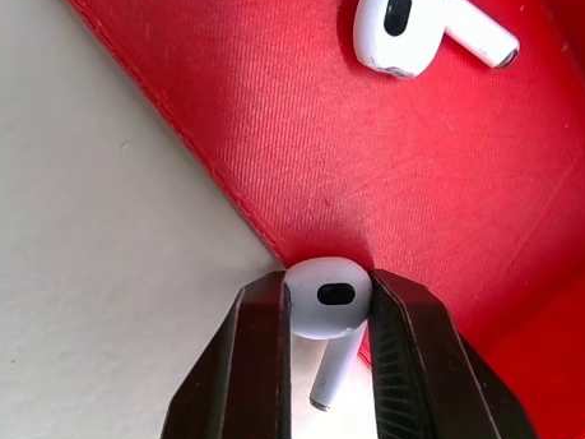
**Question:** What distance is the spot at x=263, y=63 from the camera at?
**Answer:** around 9.5 centimeters

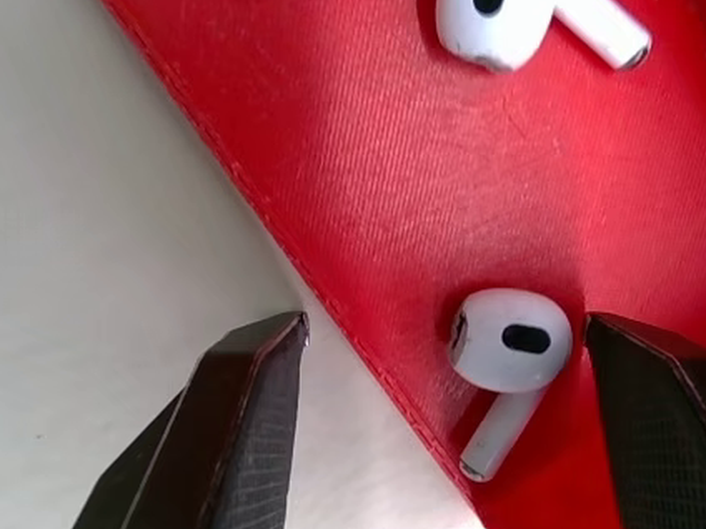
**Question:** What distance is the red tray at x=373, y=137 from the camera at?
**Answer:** around 9.7 centimeters

